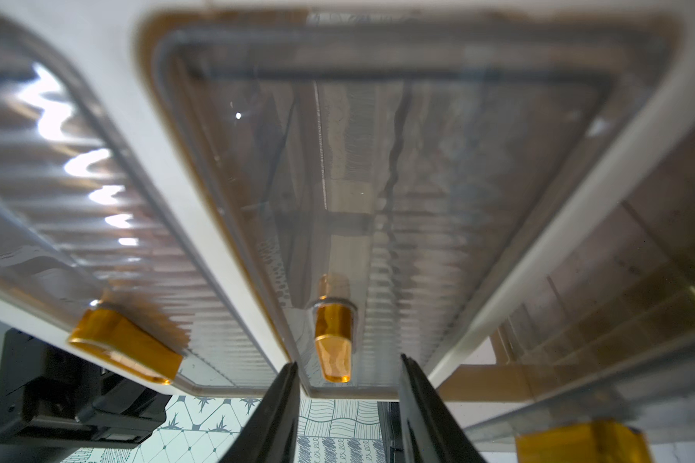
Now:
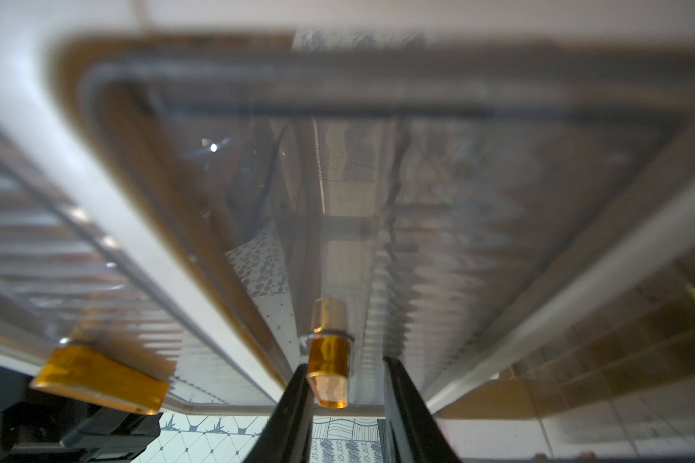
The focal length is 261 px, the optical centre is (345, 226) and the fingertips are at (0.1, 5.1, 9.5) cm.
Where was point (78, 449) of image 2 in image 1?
[90, 426]
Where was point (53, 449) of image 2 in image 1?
[68, 425]
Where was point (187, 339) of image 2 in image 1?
[205, 302]
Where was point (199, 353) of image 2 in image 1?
[214, 318]
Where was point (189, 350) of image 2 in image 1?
[205, 315]
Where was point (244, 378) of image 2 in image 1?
[254, 345]
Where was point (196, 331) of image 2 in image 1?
[215, 289]
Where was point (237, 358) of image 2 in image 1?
[249, 322]
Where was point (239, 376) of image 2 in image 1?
[249, 343]
